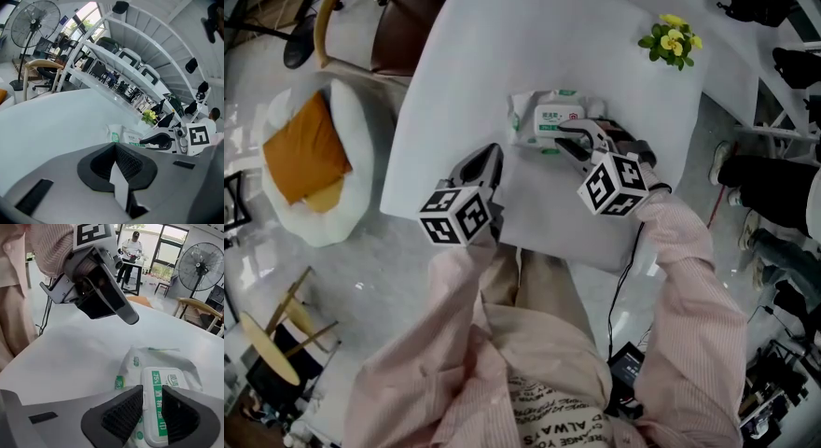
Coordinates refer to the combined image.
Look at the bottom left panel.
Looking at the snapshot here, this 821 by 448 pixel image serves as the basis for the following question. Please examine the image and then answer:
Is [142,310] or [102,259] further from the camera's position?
[142,310]

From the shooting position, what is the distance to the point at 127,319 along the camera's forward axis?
0.166m

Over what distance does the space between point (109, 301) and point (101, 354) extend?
0.097 metres

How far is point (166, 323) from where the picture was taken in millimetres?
291

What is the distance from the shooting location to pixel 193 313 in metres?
1.716

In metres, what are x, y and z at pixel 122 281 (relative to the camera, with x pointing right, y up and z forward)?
(0.191, 1.307, 2.266)

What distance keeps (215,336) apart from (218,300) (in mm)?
3772

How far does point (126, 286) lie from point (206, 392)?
9.710 feet

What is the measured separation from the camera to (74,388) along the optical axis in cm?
14.5

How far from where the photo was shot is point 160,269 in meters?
2.910

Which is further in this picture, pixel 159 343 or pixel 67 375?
pixel 159 343

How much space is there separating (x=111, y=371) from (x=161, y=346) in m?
0.128

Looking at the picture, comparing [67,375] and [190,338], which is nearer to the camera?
[67,375]

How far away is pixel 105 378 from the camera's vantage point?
0.159 m

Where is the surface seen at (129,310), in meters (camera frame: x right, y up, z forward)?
(0.026, 0.041, 0.157)

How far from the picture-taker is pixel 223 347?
20.5 centimetres

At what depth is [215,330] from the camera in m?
0.745
